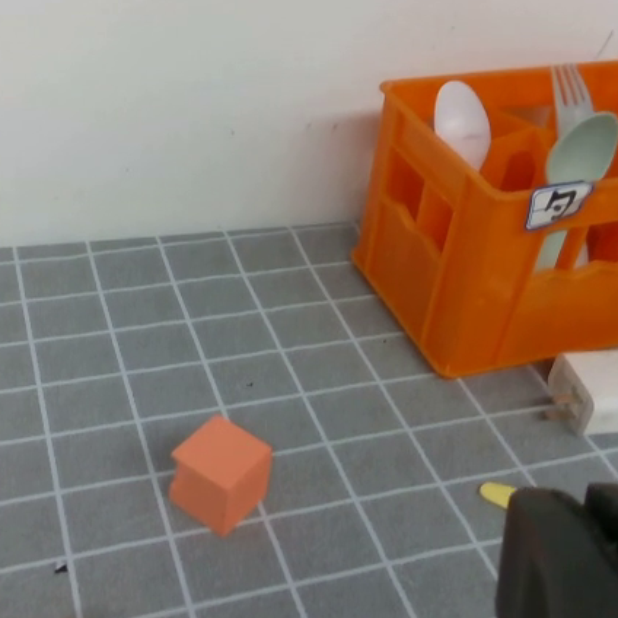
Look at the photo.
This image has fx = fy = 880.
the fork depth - 56.3 cm
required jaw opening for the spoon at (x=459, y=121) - 4.2 cm
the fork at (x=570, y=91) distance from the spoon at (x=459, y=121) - 9.5 cm
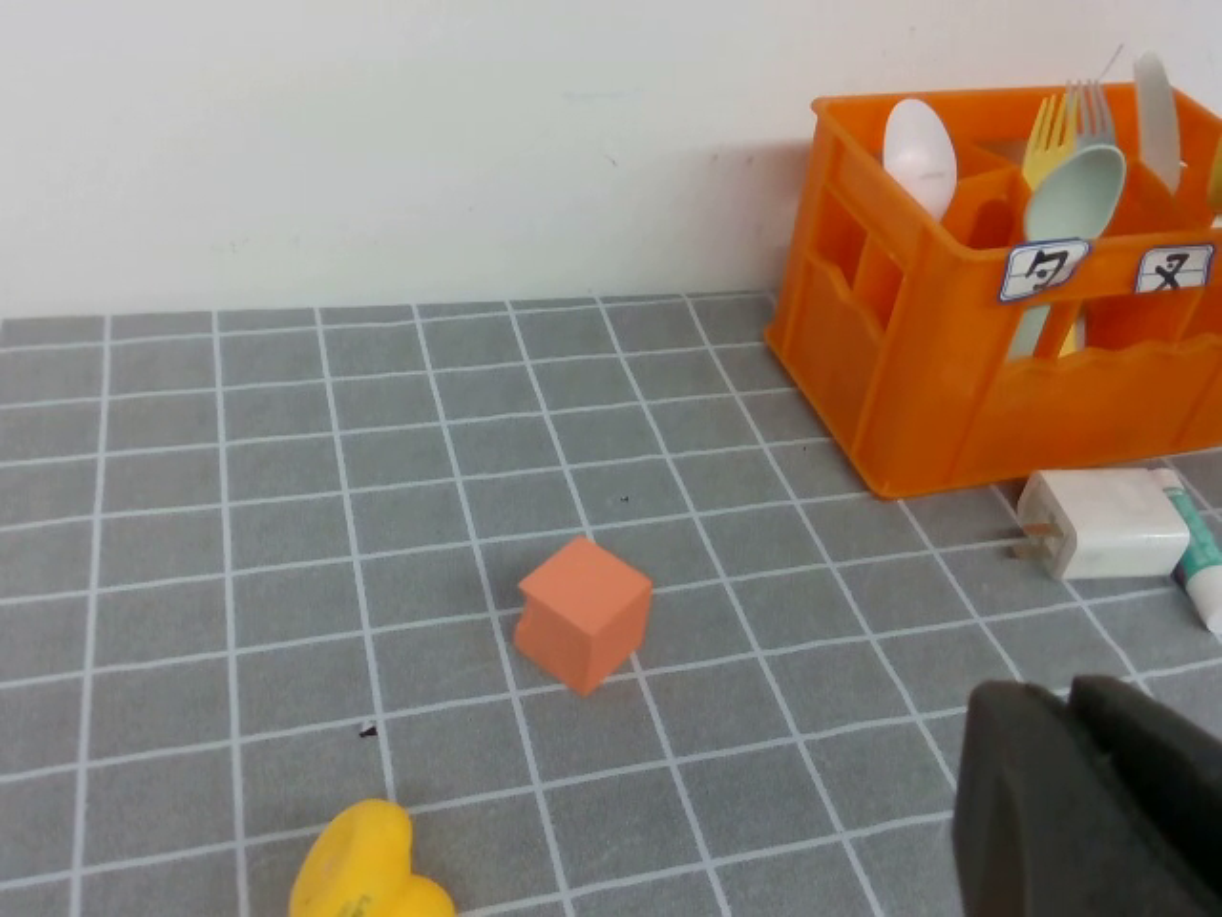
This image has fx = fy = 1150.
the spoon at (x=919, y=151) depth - 51.1 cm
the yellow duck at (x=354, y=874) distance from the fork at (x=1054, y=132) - 44.6 cm
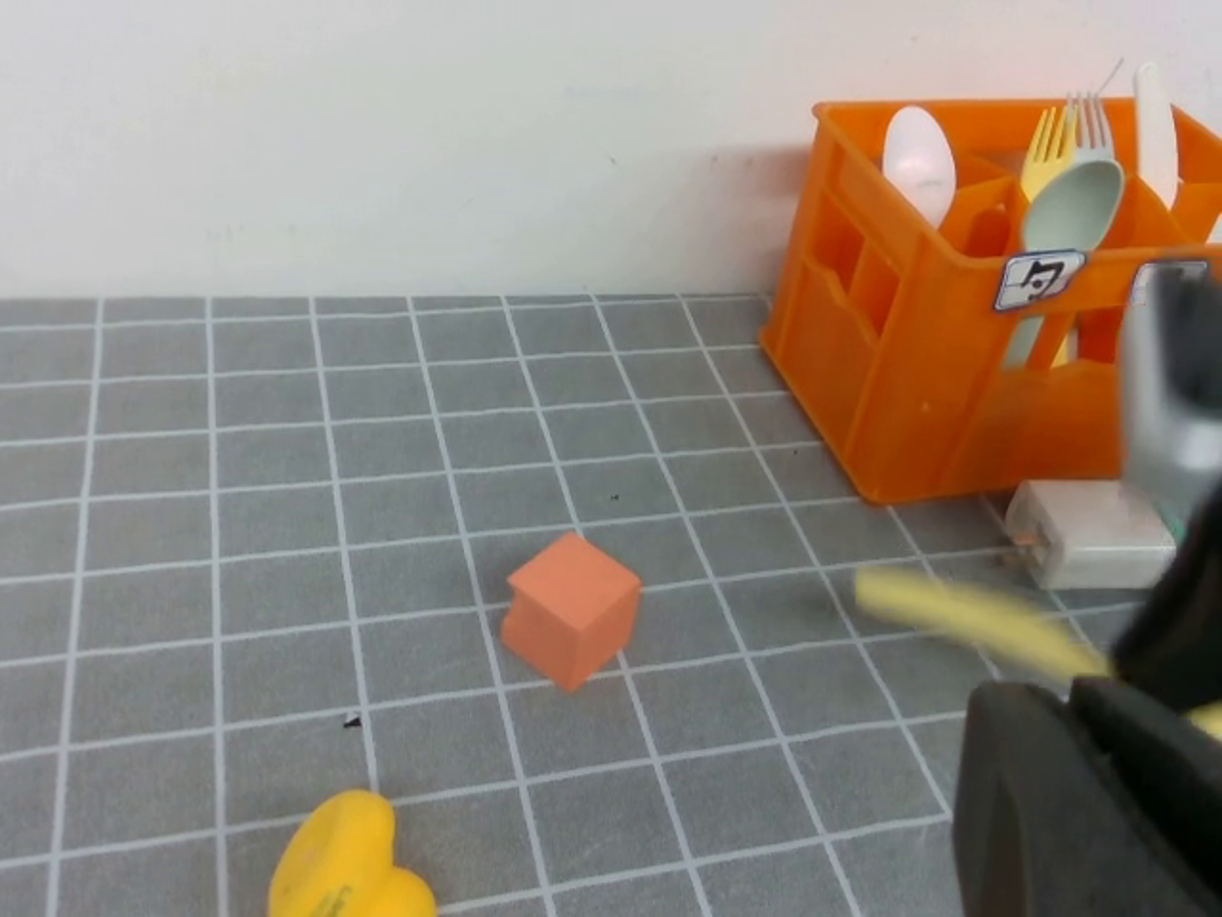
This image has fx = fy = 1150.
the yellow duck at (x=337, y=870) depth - 33.9 cm
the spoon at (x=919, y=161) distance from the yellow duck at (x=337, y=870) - 37.6 cm
